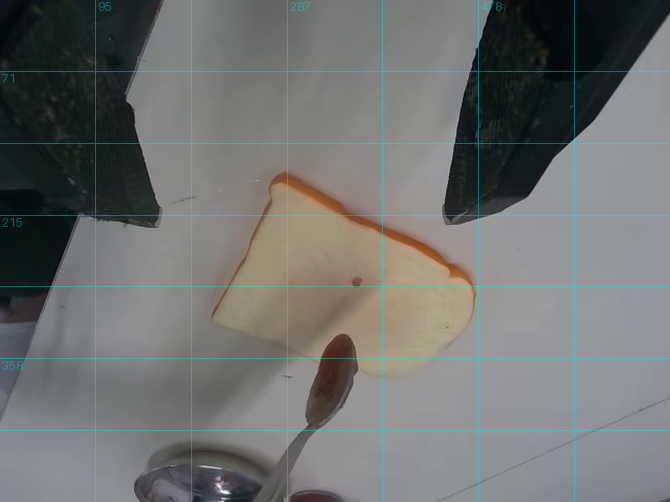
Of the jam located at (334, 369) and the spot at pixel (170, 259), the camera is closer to the jam located at (334, 369).
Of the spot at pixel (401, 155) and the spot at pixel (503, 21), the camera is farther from the spot at pixel (401, 155).
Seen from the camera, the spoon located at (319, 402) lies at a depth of 0.18 m.
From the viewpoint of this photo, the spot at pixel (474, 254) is 0.22 m away.
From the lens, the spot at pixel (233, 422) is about 0.34 m away.
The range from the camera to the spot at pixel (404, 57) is 0.16 m.
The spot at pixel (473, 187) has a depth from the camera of 0.08 m.
